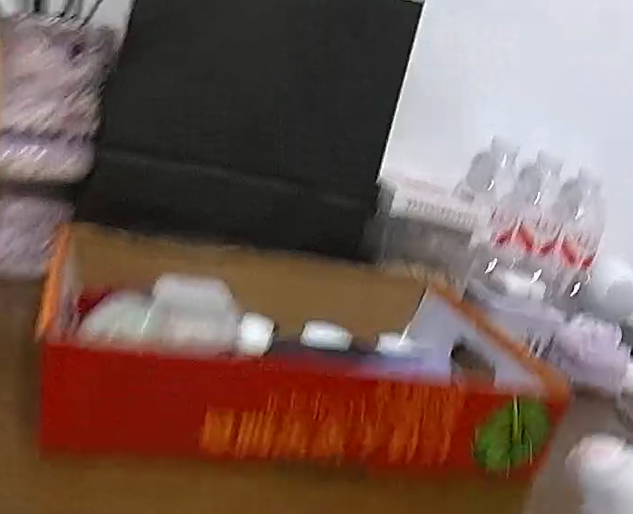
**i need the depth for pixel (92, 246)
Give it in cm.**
51 cm

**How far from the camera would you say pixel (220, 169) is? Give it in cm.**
59 cm

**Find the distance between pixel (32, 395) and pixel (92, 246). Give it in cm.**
16 cm

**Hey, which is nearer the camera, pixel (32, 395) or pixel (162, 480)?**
pixel (162, 480)

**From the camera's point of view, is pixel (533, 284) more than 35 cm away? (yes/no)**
yes

